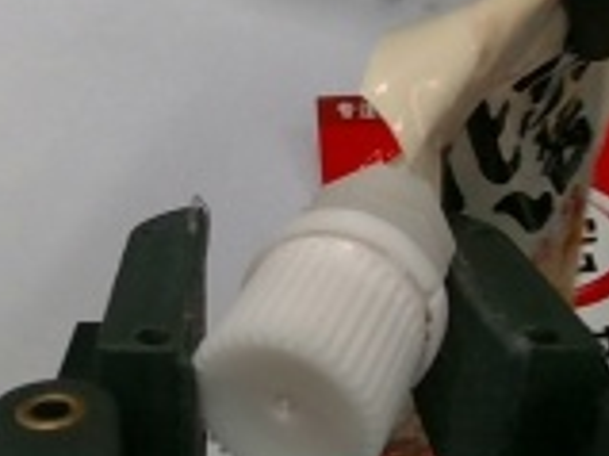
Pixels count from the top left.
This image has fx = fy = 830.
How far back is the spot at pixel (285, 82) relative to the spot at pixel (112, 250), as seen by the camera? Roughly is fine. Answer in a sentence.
The distance from the camera to the spot at pixel (285, 82) minus the distance to the spot at pixel (112, 250) comes out to 7 cm.
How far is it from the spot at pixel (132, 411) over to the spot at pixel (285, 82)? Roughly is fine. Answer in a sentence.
Measured point to point, the spot at pixel (132, 411) and the spot at pixel (285, 82) are 33 cm apart.
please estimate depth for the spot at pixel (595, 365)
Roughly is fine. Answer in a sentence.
The camera depth at the spot at pixel (595, 365) is 7 cm.
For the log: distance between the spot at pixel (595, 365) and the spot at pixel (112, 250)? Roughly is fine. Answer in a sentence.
The real-world distance between the spot at pixel (595, 365) and the spot at pixel (112, 250) is approximately 27 cm.
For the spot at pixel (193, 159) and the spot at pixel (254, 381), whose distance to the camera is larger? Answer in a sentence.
Between the spot at pixel (193, 159) and the spot at pixel (254, 381), the greater distance from the camera belongs to the spot at pixel (193, 159).
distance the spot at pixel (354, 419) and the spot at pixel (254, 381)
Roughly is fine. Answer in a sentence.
The real-world distance between the spot at pixel (354, 419) and the spot at pixel (254, 381) is approximately 1 cm.
